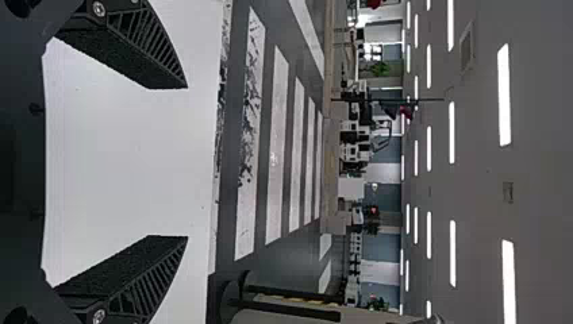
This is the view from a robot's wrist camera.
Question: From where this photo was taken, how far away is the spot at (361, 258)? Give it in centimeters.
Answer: It's roughly 1384.8 cm from the lens.

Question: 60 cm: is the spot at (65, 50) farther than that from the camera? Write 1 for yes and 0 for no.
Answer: 0

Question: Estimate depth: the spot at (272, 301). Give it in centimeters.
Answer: About 286.5 cm.

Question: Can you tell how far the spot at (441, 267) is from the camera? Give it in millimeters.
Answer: I'd say 6602 mm.

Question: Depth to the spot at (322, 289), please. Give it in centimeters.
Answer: Depth: 692.1 cm.

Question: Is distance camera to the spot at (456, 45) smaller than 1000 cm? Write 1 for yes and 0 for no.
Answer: 1

